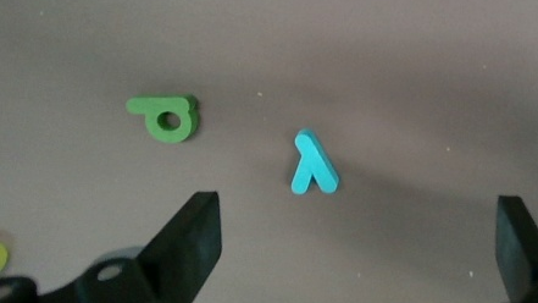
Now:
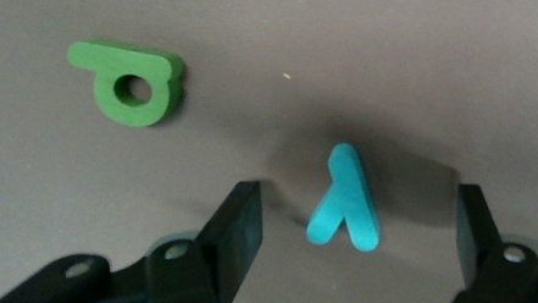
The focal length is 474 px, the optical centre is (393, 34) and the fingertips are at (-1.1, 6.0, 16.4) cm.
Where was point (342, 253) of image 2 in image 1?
[317, 197]
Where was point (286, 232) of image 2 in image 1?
[280, 192]
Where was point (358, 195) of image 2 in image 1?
[318, 159]
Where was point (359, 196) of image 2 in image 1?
[319, 159]
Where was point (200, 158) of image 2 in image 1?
[219, 154]
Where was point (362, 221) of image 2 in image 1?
[324, 174]
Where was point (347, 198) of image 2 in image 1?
[312, 163]
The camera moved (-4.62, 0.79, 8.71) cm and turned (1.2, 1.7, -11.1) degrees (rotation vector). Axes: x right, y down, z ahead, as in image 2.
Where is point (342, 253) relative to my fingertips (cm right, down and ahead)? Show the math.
In image 1: (317, 197)
Lens distortion: small
Corrected for the turn = (317, 197) rotated by (-1.2, -1.7, 11.1) degrees = (271, 190)
Disparity in x = 271 - 342 = -71 px
Pixels from centre = 271 - 393 = -122 px
Depth = (focal length · move right - pixels from centre · move ahead) / disparity = (474 · (-4.62) - (-122) · 8.71) / (-71) = (-2189.88 - (-1062.62)) / (-71) = -1127.26 / (-71) = 15.9 cm
Right of the camera = (x - centre x) · depth / focal length = (342 - 393) · 15.9 / 474 = -1.7 cm
Down from the camera = (y - centre y) · depth / focal length = (253 - 34) · 15.9 / 474 = 7.3 cm
Offset = (right, down, depth) - fingertips = (-1.7, 7.3, 15.9) - (-1.1, 6.0, 16.4) = (-0.6, 1.3, -0.5) cm
Between the fingers? maybe
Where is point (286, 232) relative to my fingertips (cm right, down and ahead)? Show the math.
In image 1: (280, 192)
Lens distortion: small
Corrected for the turn = (280, 192) rotated by (-1.2, -1.7, 11.1) degrees = (234, 178)
Disparity in y = 178 - 232 = -54 px
Pixels from centre = 178 - 34 = 144 px
Depth = (focal length · move down - pixels from centre · move ahead) / disparity = (474 · 0.79 - 144 · 8.71) / (-54) = (374.46 - 1254.24) / (-54) = -879.78 / (-54) = 16.3 cm
Right of the camera = (x - centre x) · depth / focal length = (286 - 393) · 16.3 / 474 = -3.7 cm
Down from the camera = (y - centre y) · depth / focal length = (232 - 34) · 16.3 / 474 = 6.8 cm
Offset = (right, down, depth) - fingertips = (-3.7, 6.8, 16.3) - (-1.1, 6.0, 16.4) = (-2.6, 0.8, -0.1) cm
Between the fingers? maybe
